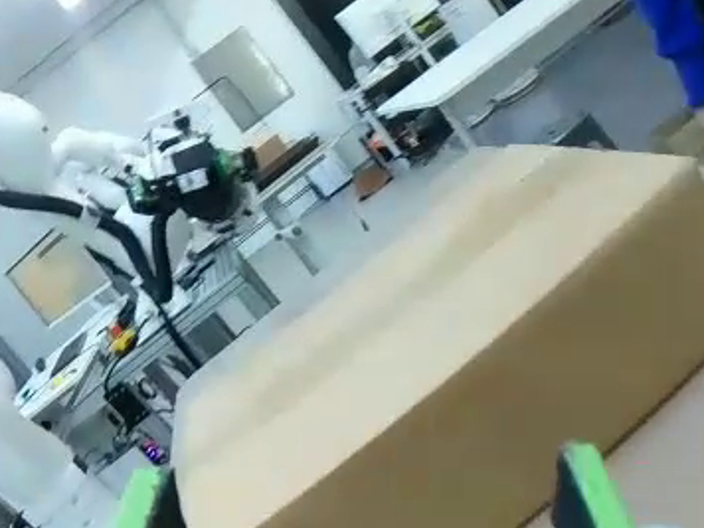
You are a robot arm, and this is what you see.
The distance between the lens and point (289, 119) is 6.30 m.
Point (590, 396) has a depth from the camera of 0.36 m.
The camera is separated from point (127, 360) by 2.18 m.
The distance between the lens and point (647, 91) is 3.31 m.
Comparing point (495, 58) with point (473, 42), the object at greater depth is point (473, 42).
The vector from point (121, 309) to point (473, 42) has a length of 1.77 m.
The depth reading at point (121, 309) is 2.88 m.
